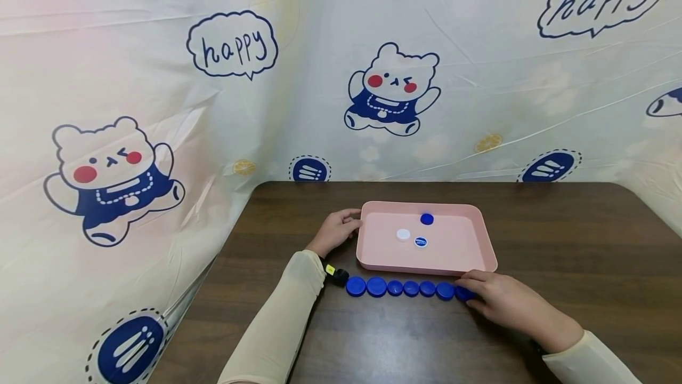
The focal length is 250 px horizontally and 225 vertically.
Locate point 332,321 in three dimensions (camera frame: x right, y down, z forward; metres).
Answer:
(-0.033, 0.261, 0.454)

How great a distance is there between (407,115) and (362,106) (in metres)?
0.103

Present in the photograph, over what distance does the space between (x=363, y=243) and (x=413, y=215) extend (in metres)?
0.147

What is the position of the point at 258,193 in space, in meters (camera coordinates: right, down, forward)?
(-0.278, 0.008, 0.754)

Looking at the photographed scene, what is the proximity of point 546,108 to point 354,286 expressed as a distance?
57.1 cm

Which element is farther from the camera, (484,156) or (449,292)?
(484,156)

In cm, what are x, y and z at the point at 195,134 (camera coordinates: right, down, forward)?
(-32.4, -13.2, 52.3)

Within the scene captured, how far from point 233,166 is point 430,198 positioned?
1.701 feet

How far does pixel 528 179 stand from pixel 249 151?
740 millimetres

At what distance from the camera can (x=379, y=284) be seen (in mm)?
488

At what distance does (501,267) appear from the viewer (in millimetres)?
514

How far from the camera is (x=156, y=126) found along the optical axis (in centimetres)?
46.2

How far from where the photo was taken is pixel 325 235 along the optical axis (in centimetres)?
51.5

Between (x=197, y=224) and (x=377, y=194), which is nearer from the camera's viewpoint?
(x=197, y=224)

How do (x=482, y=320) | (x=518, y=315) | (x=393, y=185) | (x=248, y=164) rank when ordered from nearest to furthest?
(x=518, y=315) → (x=482, y=320) → (x=248, y=164) → (x=393, y=185)

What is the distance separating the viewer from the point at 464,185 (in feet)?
2.330

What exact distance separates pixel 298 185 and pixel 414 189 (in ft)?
1.138

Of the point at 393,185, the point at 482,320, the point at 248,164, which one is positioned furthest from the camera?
the point at 393,185

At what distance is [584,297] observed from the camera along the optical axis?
1.462 feet

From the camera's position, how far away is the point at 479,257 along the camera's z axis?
0.526 metres

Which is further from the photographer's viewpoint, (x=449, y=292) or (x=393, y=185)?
(x=393, y=185)

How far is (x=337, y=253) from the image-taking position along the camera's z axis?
0.547 meters

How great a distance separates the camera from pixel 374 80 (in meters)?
0.507
